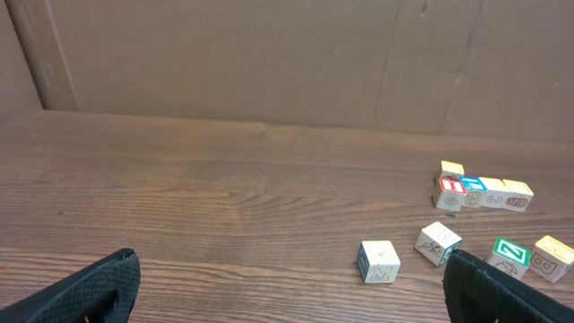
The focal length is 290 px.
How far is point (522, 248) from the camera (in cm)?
29.6
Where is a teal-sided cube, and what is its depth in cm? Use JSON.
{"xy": [508, 257], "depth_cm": 28.6}
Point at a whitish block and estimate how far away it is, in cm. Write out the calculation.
Pixel: (378, 258)
Edges: (378, 240), (378, 283)
Span in pixels = 283 - 240 = 43 px
Physical span ≈ 4.0 cm
Depth = focal length · physical span / span in pixels = 290 · 4.0 / 43 = 27.0 cm
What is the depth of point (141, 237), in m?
0.323
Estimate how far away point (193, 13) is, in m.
0.529
